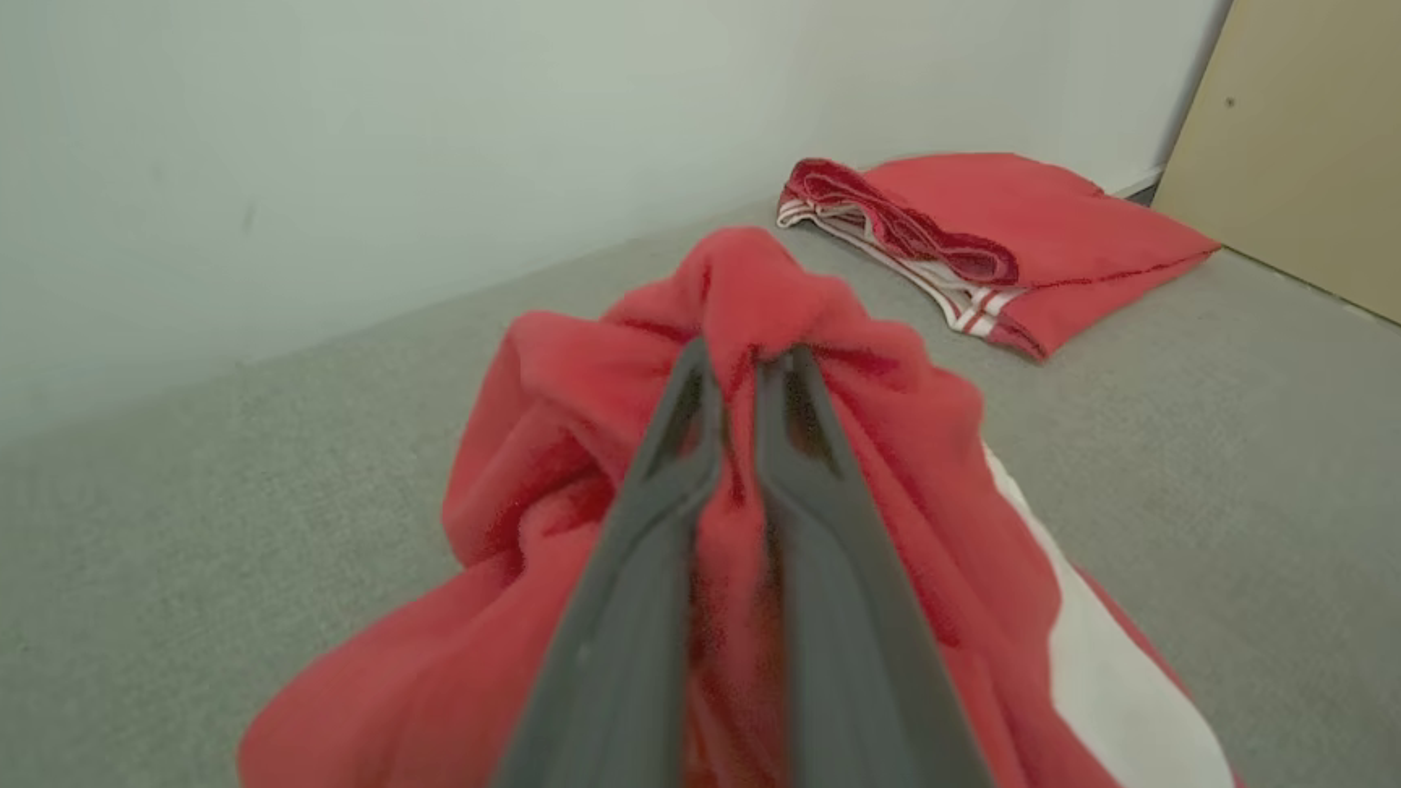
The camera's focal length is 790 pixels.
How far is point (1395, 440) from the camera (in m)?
0.342
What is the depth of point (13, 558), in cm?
22.4
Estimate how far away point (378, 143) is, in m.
0.450
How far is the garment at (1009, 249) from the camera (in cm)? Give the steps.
Actual size ≈ 17.7 cm
Edges: (817, 159), (1126, 304)
Size in the image = √((1126 - 817)² + (304 - 159)²) = 341 px
Depth = focal length × actual size / size in the image = 790 × 17.7 / 341 = 41.0 cm
